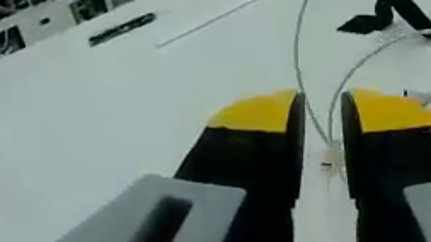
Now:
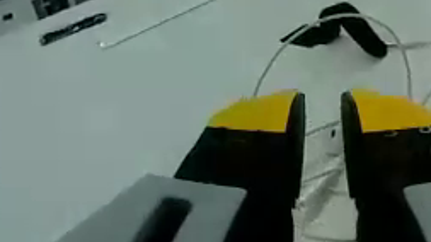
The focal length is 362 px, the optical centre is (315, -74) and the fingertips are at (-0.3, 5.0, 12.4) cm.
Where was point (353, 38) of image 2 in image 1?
[408, 23]
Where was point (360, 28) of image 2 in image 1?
[412, 14]
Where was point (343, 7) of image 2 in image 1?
out of view
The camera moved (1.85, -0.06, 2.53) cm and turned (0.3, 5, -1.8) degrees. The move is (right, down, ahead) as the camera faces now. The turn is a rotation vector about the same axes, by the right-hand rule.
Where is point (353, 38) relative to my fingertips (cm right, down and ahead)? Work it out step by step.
Match in image 1: (408, 23)
Lens distortion: too large to triangulate
Depth ≈ 25.9 cm
Right of the camera ≈ 2.8 cm
Down from the camera ≈ 8.3 cm
Offset = (right, down, depth) − fingertips = (2.8, 8.3, 25.9) − (-0.3, 5.0, 12.4) = (3.1, 3.3, 13.5) cm
Between the fingers? no
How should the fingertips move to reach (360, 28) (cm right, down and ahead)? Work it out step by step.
Match in image 1: (412, 14)
Lens distortion: too large to triangulate
Depth ≈ 25.9 cm
Right of the camera ≈ 3.3 cm
Down from the camera ≈ 7.5 cm
Offset = (right, down, depth) − fingertips = (3.3, 7.5, 25.9) − (-0.3, 5.0, 12.4) = (3.6, 2.5, 13.5) cm
Between the fingers? no
